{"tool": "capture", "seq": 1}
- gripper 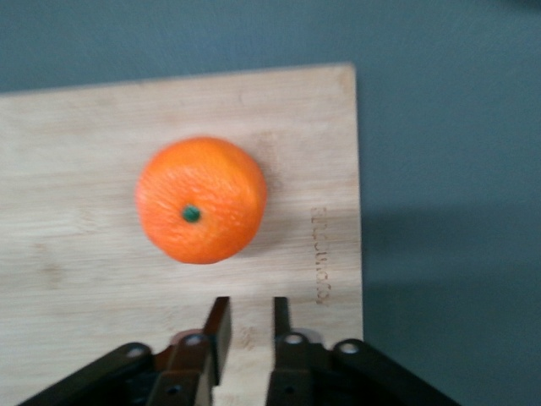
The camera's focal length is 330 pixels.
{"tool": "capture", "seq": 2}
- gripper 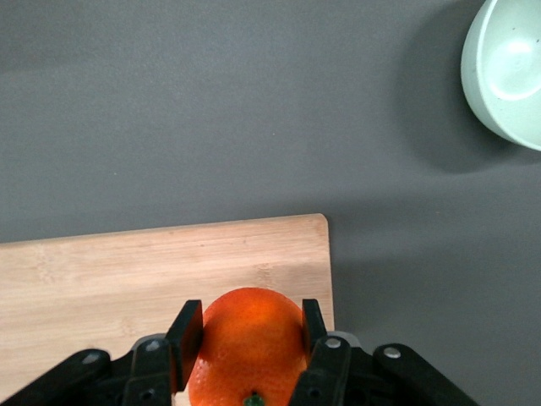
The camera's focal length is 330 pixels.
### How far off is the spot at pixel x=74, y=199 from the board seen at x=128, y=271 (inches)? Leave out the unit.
2.9

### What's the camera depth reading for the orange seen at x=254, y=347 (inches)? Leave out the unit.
5.7

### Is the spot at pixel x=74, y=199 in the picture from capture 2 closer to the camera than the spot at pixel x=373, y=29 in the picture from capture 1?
no

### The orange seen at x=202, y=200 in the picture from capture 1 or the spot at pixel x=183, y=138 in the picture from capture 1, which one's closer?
orange seen at x=202, y=200 in the picture from capture 1

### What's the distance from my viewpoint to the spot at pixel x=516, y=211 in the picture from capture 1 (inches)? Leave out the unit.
8.8

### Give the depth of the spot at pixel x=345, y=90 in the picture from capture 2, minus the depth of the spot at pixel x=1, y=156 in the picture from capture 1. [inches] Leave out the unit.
2.1

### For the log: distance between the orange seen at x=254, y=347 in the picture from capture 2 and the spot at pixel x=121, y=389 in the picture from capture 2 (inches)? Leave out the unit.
2.2

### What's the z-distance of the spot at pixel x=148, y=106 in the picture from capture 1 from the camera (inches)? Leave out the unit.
7.9

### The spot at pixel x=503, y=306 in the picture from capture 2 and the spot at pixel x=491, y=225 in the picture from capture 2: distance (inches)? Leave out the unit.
3.3

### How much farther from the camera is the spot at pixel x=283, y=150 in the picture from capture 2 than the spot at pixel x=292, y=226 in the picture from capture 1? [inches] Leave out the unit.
2.3

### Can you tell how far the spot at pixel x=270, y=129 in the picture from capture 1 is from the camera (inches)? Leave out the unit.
7.9

